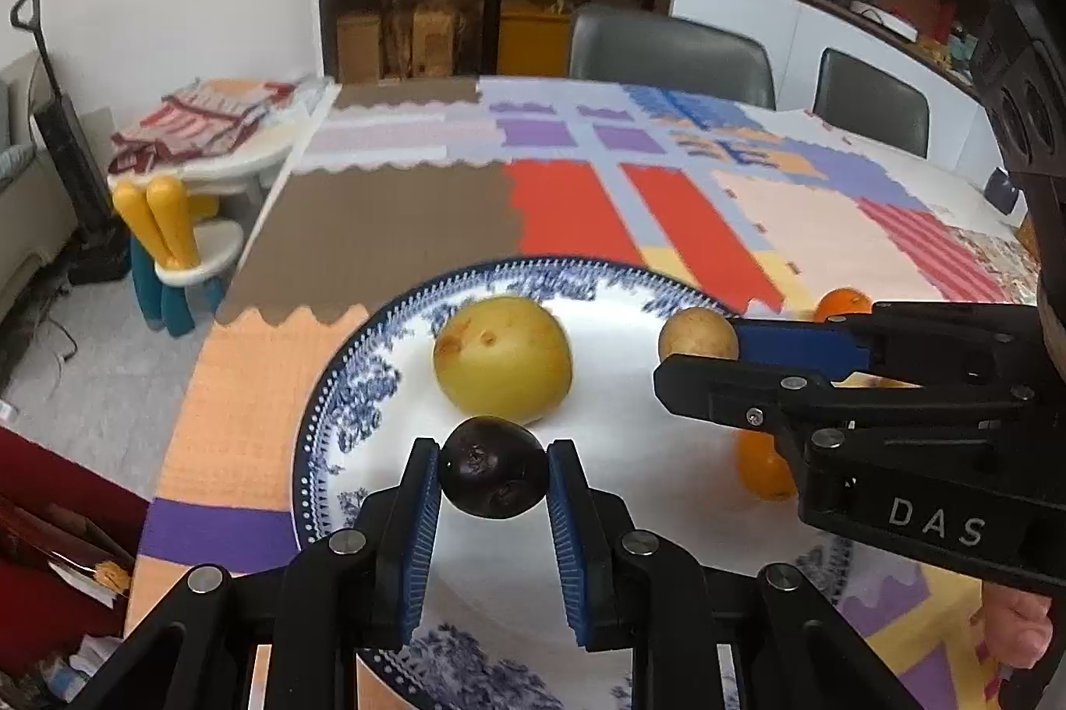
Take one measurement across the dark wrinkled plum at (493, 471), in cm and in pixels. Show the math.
Actual size: about 2.5 cm
Edges: (489, 518), (498, 419)
Size in the image = sqrt((498 - 489)^2 + (518 - 419)^2) = 99 px
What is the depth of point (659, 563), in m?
0.068
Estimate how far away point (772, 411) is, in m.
0.099
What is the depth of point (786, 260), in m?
0.287
